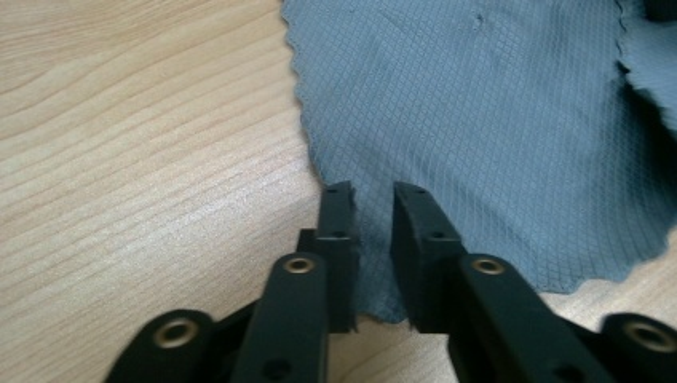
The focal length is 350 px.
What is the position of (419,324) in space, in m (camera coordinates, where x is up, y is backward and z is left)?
(-0.028, -0.074, -0.017)

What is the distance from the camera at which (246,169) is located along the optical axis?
0.12 metres

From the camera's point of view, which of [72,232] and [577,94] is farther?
[577,94]

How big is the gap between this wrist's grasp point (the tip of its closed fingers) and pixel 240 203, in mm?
42

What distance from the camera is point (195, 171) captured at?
117 mm

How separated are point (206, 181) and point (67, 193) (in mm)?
44

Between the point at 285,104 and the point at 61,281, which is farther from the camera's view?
the point at 285,104

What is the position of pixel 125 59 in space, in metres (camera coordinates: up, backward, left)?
(0.050, -0.131, 0.081)

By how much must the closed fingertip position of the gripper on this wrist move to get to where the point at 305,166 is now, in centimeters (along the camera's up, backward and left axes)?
(1.6, -0.4, 2.1)

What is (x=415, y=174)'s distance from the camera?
10.4 cm

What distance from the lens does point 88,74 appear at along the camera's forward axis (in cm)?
12.7

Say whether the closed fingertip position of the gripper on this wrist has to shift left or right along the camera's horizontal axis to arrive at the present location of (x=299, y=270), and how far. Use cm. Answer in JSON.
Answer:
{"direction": "left", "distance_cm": 1.7}

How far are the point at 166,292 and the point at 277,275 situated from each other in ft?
0.18

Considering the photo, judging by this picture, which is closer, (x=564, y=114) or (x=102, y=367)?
(x=102, y=367)

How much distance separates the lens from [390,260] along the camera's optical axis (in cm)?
9.5

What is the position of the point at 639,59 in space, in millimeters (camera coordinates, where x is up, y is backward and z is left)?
(57, -148, -129)

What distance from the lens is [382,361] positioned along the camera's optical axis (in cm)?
10.0

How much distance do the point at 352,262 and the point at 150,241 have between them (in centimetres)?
7.1

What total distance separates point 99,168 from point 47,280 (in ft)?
0.12

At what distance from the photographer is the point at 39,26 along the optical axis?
133 millimetres

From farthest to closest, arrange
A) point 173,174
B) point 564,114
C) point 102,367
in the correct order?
point 564,114 > point 173,174 > point 102,367

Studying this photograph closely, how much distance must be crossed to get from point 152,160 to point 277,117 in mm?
45

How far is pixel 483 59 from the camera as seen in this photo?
0.13m

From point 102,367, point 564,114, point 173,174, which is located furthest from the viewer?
point 564,114

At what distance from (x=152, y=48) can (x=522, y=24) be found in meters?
0.15

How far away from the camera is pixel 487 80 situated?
0.13 meters

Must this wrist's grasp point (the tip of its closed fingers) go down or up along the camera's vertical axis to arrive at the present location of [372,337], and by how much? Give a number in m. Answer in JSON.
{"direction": "down", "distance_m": 0.036}
